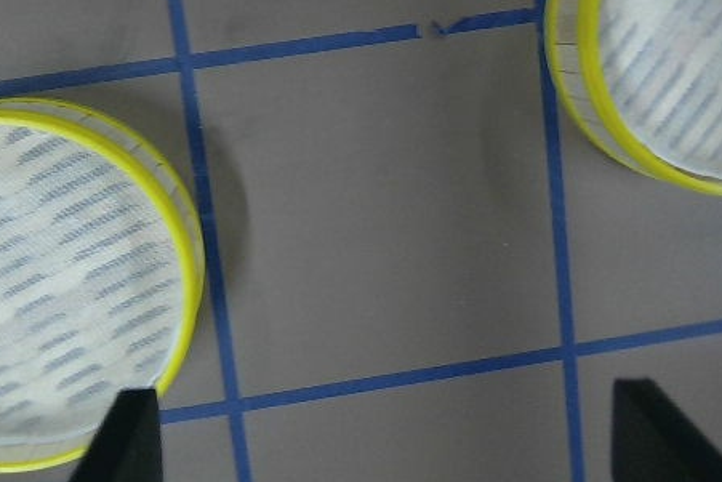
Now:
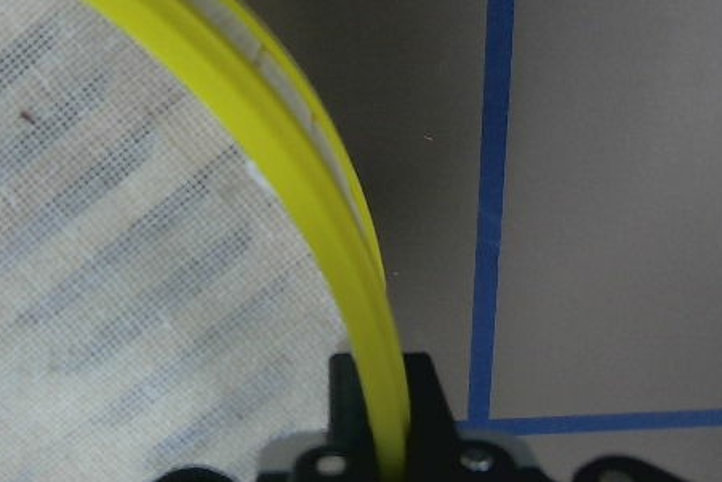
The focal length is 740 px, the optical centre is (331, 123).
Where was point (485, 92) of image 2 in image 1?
[545, 124]
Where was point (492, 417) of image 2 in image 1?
[577, 341]
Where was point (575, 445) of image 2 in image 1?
[634, 358]
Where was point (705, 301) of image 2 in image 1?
[695, 243]
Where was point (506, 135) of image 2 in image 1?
[561, 148]
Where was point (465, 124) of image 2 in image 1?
[536, 144]
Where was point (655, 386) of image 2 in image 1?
[677, 307]
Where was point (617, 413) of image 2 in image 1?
[656, 330]
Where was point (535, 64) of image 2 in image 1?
[571, 105]
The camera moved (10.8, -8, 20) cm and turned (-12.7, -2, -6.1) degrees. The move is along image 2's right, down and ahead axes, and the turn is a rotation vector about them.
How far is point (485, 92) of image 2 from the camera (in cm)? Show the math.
Match in image 1: (545, 124)
Lens distortion: small
Corrected for the turn = (545, 124) rotated by (12.7, 2, 6.1) degrees = (586, -18)
Shift in y = -18 - 92 = -110 px
Pixels from centre = -18 - 123 = -141 px
Depth = (focal length * move down - pixels from centre * move ahead) / shift = (740 * (-8) - (-141) * 20) / (-110) = (-5920 - (-2820)) / (-110) = -3100 / (-110) = 28.2 cm
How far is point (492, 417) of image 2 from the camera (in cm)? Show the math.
Match in image 1: (577, 341)
Lens distortion: small
Corrected for the turn = (577, 341) rotated by (12.7, 2, 6.1) degrees = (579, 198)
Shift in y = 198 - 417 = -219 px
Pixels from centre = 198 - 123 = 75 px
Depth = (focal length * move down - pixels from centre * move ahead) / shift = (740 * (-8) - 75 * 20) / (-219) = (-5920 - 1500) / (-219) = -7420 / (-219) = 33.9 cm
